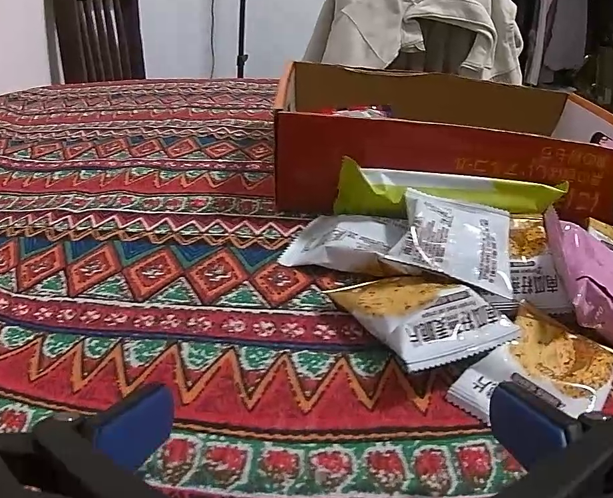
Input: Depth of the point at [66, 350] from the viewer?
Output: approx. 21.1 centimeters
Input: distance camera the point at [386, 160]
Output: approx. 31.9 centimeters
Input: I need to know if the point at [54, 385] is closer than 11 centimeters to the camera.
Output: no
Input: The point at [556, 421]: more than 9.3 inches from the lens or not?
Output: no
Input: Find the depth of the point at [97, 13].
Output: approx. 93.9 centimeters
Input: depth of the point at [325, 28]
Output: approx. 122.9 centimeters
